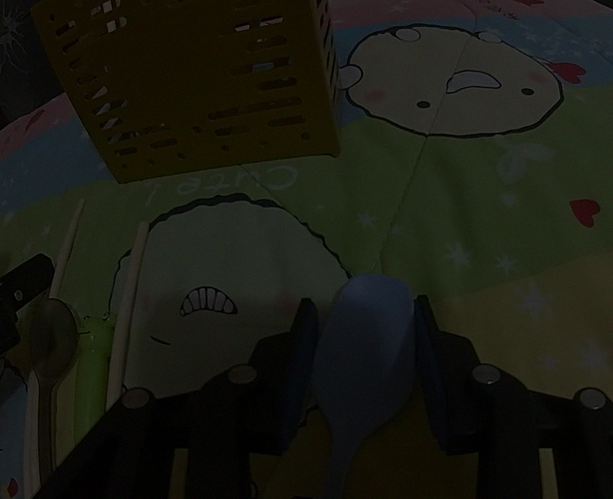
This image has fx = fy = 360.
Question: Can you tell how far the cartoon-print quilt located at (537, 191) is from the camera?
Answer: 0.129 m

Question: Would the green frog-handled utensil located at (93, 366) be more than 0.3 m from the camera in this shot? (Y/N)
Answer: N

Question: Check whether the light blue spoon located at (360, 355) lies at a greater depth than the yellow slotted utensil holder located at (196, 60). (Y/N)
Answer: N

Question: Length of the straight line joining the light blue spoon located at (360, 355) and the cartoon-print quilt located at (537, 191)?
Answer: 0.101 m

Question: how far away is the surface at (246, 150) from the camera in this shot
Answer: 0.186 m

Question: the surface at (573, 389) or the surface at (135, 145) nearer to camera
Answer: the surface at (573, 389)

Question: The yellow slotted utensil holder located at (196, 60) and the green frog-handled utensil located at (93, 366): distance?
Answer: 0.141 m

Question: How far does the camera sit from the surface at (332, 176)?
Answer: 0.170 m

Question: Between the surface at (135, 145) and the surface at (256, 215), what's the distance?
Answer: 0.093 m

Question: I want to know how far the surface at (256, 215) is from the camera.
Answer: 0.164 m

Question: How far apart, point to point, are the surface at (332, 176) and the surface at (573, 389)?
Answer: 0.137 m

